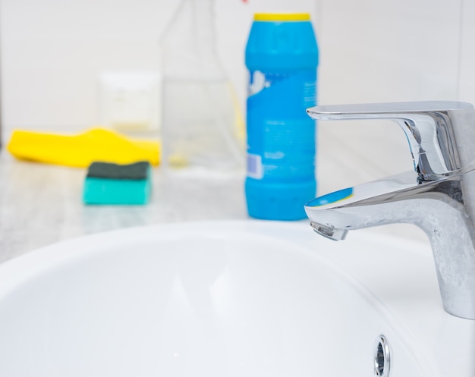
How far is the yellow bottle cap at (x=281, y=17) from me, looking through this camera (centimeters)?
123.4 cm
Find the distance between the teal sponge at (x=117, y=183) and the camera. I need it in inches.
54.2 in
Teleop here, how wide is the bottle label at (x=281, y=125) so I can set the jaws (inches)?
2.8 in
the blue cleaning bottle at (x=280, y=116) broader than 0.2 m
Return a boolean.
false
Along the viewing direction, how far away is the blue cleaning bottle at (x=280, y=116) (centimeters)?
123.9 cm
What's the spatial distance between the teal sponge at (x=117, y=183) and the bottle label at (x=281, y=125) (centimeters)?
23.9 cm
